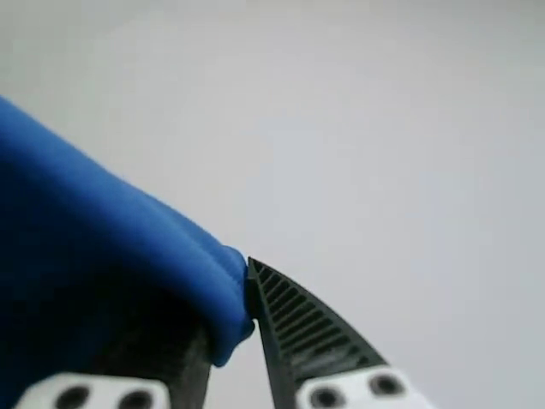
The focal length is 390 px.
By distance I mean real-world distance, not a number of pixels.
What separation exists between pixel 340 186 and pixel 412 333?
184mm

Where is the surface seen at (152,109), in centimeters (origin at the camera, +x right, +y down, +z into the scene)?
(-17.0, -13.5, 55.2)

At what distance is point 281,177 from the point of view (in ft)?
1.642

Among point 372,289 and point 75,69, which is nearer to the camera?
point 372,289

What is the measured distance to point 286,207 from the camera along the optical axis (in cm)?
48.0

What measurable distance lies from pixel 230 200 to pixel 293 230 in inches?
3.57

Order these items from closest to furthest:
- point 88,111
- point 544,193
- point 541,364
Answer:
point 541,364 < point 544,193 < point 88,111

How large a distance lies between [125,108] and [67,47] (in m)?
0.167

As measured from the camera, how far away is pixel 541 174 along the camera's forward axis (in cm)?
48.4

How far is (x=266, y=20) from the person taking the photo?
591 mm

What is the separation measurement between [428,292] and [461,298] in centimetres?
3.6

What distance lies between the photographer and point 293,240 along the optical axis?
46.0cm

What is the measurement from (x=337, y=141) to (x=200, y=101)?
203 millimetres

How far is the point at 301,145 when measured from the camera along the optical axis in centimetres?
50.0

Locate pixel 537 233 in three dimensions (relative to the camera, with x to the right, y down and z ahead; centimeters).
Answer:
(30.8, 3.4, 45.7)

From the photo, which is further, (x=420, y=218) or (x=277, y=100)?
(x=277, y=100)

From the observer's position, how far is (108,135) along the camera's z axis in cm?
53.7

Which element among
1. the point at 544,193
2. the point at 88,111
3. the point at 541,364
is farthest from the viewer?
the point at 88,111

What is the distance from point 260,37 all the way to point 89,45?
0.271m

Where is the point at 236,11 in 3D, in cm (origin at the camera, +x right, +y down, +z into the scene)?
(-5.6, -30.2, 60.8)

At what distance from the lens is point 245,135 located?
518 mm

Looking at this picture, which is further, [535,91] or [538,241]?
[535,91]

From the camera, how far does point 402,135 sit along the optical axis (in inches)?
19.94
